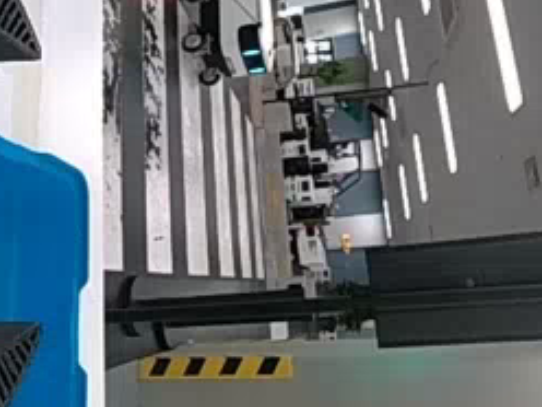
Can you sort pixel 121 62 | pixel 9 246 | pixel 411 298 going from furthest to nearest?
pixel 121 62 > pixel 411 298 > pixel 9 246

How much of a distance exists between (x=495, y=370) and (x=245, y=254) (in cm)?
356.5

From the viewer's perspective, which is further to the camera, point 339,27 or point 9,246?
point 339,27

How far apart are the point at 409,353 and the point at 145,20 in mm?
2502

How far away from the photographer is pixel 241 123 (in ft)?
19.907

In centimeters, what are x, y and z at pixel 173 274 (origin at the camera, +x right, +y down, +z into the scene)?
(-65.2, 46.9, 310.9)

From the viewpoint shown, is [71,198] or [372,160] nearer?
[71,198]

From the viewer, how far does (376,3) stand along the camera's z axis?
7.040 m

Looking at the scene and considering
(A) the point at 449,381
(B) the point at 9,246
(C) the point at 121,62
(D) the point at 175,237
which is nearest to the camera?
(B) the point at 9,246

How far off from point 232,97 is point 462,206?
3275 millimetres

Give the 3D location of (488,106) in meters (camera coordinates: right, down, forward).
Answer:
(2.205, -1.007, 5.131)

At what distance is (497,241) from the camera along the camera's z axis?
170.3cm

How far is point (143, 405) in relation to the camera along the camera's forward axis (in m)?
2.398

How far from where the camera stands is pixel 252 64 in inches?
156.42

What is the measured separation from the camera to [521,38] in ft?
13.747

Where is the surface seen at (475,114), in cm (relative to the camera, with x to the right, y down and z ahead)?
(224.9, -99.6, 556.1)

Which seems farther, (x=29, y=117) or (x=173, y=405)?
(x=173, y=405)

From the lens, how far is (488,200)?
213.42 inches

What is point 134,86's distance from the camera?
2744 millimetres

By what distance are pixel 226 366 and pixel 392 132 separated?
245.60 inches

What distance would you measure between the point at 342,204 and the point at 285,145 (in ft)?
4.892

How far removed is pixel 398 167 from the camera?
8023mm

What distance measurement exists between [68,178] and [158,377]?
86.06 inches
